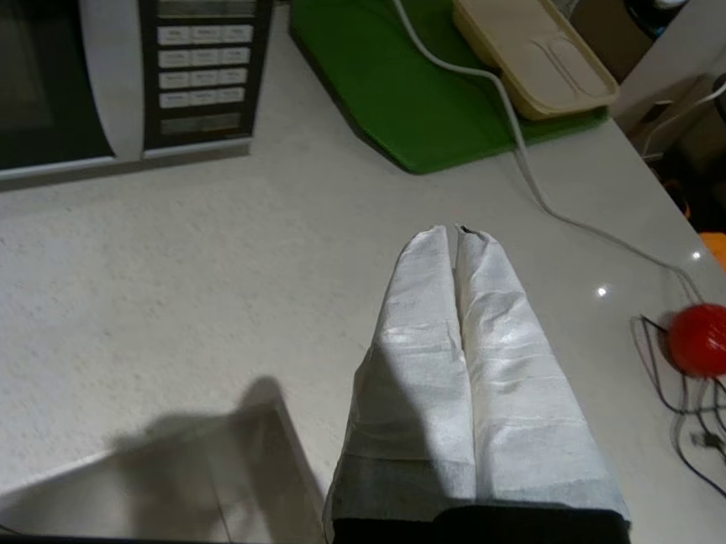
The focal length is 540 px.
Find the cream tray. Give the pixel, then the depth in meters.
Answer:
(530, 49), 0.701 meters

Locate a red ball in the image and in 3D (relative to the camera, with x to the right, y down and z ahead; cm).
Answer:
(707, 338), at (34.8, 6.7, 52.0)

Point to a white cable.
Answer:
(516,132)

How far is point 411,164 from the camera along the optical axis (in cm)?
58.0

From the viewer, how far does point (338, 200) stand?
0.541 meters

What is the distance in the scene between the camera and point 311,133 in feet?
1.889

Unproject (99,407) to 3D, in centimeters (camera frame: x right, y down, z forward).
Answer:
(-18.4, 9.5, 39.1)

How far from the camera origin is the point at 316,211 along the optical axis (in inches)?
20.77

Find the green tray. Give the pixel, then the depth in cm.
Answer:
(405, 81), 65.3 cm

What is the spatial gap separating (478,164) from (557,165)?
0.116 m

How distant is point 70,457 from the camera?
1.215ft

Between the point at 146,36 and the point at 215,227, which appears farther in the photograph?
the point at 215,227

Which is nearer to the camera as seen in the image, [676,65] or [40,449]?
[40,449]

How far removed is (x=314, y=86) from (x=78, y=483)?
0.446 metres

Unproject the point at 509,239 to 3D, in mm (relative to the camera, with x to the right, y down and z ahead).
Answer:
(159, -35, 579)

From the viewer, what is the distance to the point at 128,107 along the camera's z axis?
394 mm

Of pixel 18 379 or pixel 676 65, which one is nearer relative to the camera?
pixel 18 379

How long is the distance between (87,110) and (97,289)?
5.26 inches

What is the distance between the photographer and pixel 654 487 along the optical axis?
0.481m

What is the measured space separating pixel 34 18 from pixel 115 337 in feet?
0.715

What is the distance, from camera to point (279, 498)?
0.393m
